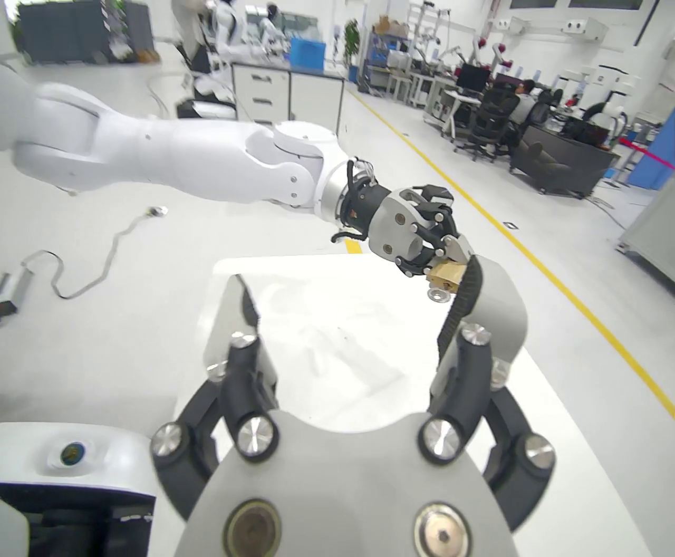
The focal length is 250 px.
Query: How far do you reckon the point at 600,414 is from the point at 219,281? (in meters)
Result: 1.716
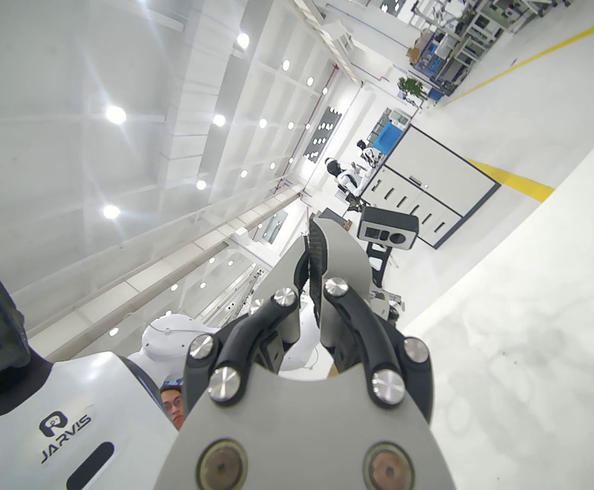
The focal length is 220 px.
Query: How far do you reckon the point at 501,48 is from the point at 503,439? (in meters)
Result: 6.021
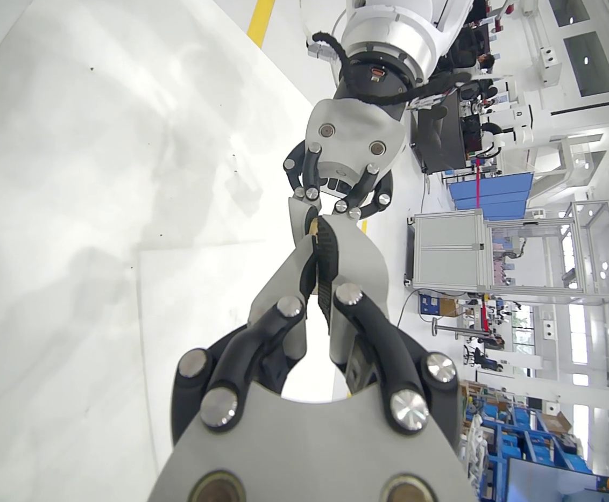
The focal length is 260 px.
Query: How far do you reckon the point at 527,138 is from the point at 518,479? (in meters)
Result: 3.538
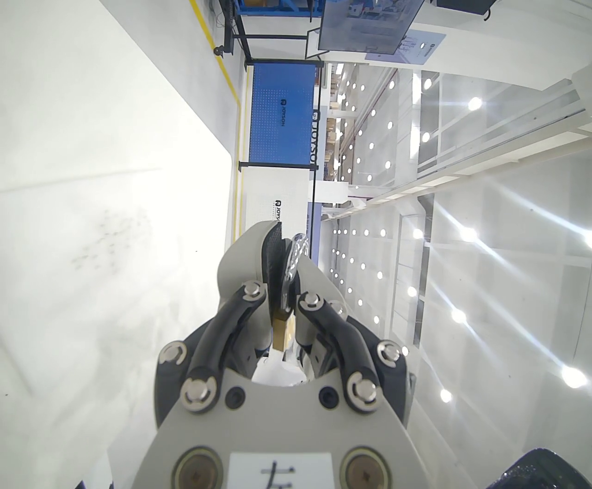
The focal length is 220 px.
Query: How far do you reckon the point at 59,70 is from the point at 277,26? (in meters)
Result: 3.346
